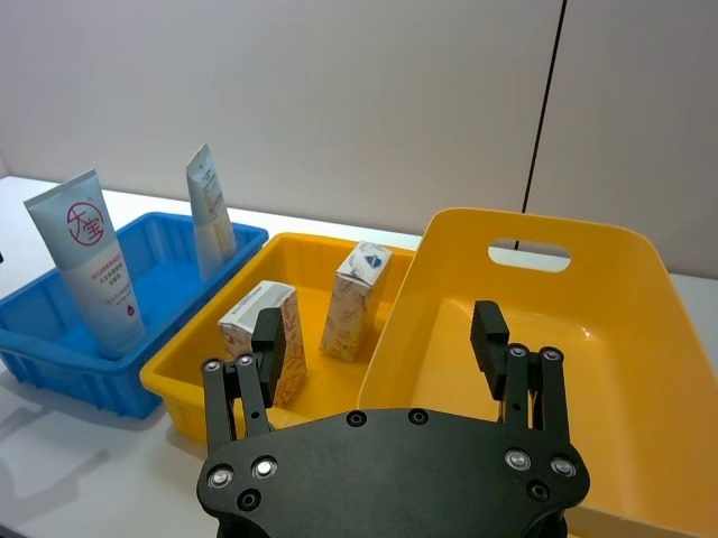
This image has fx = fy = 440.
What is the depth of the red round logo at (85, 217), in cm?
36.7
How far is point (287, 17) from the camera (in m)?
0.557
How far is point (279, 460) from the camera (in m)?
0.111
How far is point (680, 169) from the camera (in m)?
0.488
